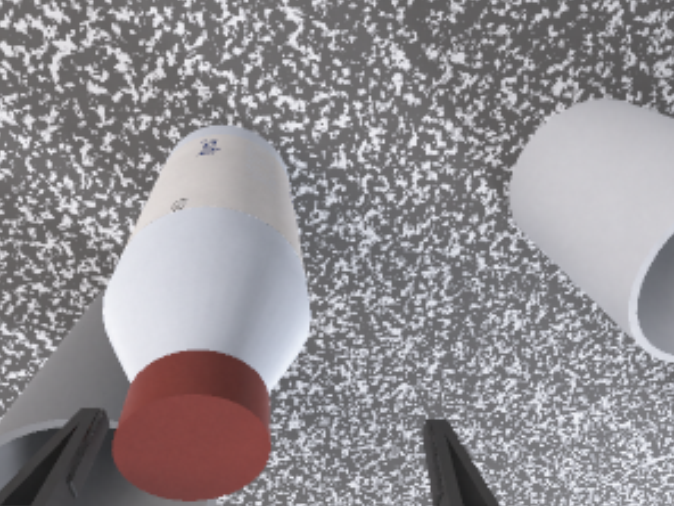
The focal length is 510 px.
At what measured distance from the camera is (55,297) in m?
0.239

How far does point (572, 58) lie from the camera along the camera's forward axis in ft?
0.723

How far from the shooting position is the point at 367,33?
0.205m

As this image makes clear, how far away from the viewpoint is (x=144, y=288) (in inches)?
4.65

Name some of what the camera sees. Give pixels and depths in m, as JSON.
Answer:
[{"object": "bottle", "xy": [206, 315], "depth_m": 0.111}]

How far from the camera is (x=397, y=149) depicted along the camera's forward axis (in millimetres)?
228

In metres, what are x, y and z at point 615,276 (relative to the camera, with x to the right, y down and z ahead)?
(0.094, 0.008, 0.171)

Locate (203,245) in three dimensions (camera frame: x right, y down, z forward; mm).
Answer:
(-32, -2, 122)

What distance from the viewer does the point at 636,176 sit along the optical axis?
0.174 metres

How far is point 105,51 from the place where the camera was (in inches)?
7.69

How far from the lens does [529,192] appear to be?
0.741 feet
